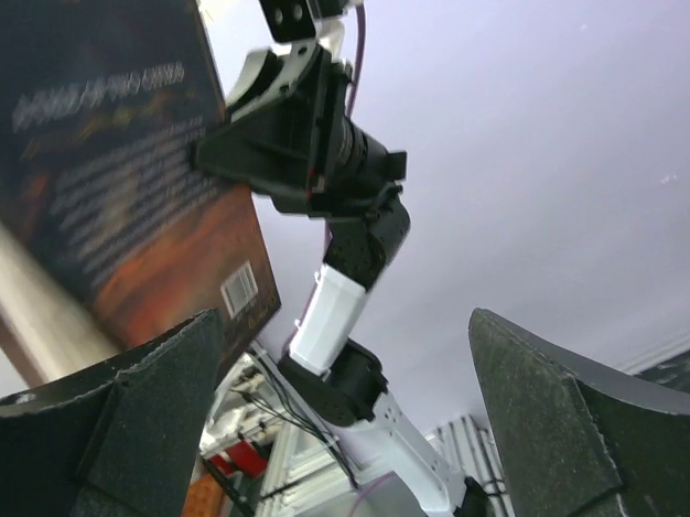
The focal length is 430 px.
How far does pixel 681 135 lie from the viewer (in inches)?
28.27

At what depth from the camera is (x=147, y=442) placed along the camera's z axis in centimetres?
9.4

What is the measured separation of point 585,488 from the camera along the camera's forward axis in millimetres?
75

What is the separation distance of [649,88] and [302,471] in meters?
1.11

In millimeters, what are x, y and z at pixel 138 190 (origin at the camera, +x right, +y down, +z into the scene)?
(-101, -33, 211)

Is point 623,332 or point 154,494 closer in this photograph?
point 154,494

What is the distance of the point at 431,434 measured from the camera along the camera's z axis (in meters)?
0.96

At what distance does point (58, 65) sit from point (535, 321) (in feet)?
2.85

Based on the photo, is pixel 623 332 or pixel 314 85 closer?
pixel 314 85

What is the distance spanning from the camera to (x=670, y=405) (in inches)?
2.51

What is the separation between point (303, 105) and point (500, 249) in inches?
24.52

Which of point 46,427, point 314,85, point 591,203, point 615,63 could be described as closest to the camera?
point 46,427

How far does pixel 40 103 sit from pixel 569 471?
0.21 m

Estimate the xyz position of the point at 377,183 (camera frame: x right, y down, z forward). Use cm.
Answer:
(2.9, -6.6, 38.2)

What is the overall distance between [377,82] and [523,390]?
705mm

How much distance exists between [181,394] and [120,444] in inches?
1.15

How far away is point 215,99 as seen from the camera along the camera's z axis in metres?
0.24

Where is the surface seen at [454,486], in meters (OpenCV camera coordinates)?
(0.154, 0.320, 0.597)

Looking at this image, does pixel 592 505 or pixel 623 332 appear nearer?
pixel 592 505

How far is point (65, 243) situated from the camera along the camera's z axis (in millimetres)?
181

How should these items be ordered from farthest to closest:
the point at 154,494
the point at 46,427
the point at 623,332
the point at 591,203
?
the point at 623,332 → the point at 591,203 → the point at 154,494 → the point at 46,427

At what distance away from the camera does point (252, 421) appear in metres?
1.46

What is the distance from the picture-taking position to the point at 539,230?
0.79 metres
